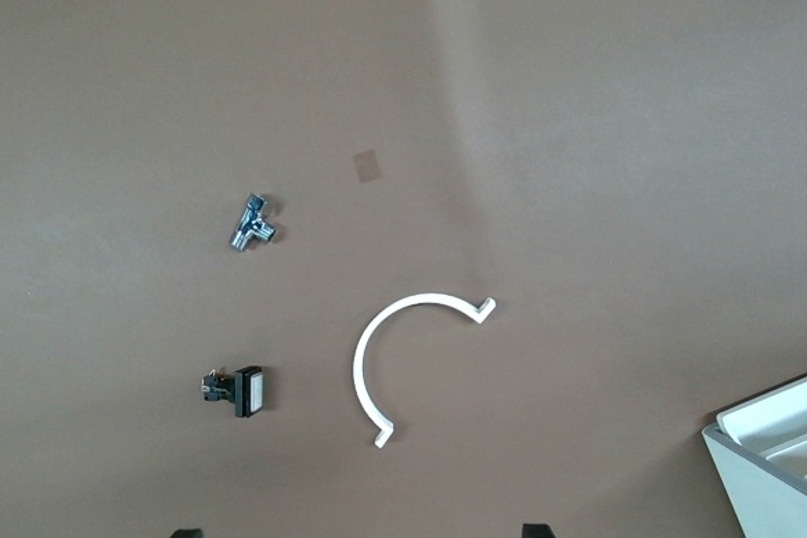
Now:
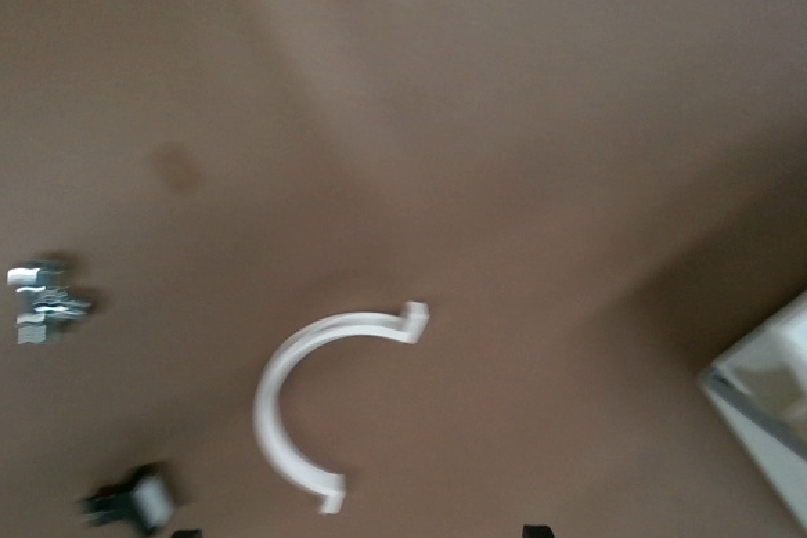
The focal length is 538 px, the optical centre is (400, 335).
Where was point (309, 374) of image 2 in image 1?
[400, 330]
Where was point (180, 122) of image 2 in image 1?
[379, 138]
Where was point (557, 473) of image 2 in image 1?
[565, 481]
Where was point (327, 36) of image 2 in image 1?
[484, 113]
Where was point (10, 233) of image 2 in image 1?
[250, 175]
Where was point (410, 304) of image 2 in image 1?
[487, 299]
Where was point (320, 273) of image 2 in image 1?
[432, 258]
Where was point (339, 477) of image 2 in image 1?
[395, 424]
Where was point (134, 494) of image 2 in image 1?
[250, 377]
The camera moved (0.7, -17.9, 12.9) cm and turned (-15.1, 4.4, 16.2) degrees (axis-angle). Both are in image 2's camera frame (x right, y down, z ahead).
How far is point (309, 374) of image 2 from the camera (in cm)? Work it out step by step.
Same point in image 1: (400, 330)
Lens distortion: small
Corrected for the turn = (400, 330) rotated by (15.1, -4.4, -16.2) degrees = (336, 192)
Disparity in y = 192 - 374 = -182 px
Pixels from centre = 192 - 335 = -143 px
Depth = (focal length * move down - pixels from centre * move ahead) / disparity = (538 * (-17.9) - (-143) * 12.9) / (-182) = (-9630.2 - (-1844.7)) / (-182) = -7785.5 / (-182) = 42.8 cm
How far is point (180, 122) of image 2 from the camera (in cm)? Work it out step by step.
Same point in image 1: (379, 138)
Lens distortion: small
Corrected for the turn = (379, 138) rotated by (15.1, -4.4, -16.2) degrees = (247, -23)
Disparity in y = -23 - 122 = -145 px
Pixels from centre = -23 - 335 = -358 px
Depth = (focal length * move down - pixels from centre * move ahead) / disparity = (538 * (-17.9) - (-358) * 12.9) / (-145) = (-9630.2 - (-4618.2)) / (-145) = -5012 / (-145) = 34.6 cm
